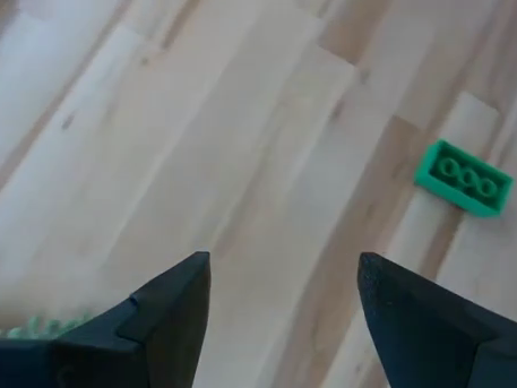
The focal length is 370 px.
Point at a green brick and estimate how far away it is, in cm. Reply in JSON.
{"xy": [463, 178], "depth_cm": 27.5}
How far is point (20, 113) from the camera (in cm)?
26.4
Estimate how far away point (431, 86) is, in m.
0.300
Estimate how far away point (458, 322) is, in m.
0.067
